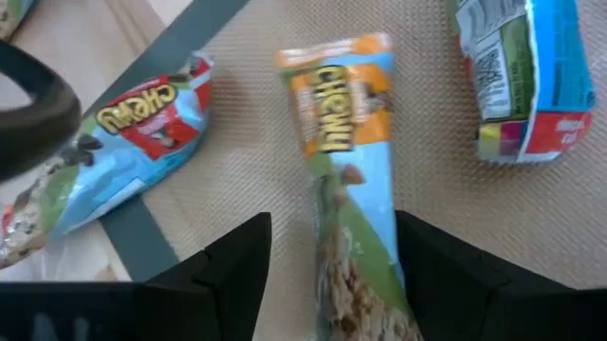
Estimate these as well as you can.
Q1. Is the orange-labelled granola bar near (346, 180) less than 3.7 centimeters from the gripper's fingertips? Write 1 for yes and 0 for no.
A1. 1

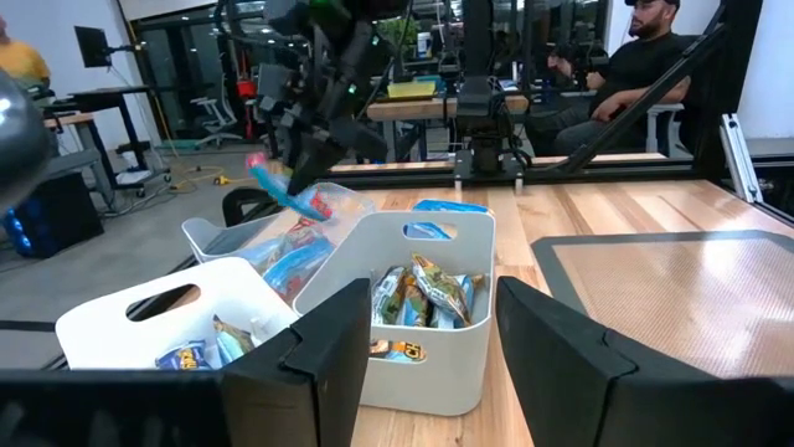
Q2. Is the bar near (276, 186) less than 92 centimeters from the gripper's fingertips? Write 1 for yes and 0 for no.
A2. 1

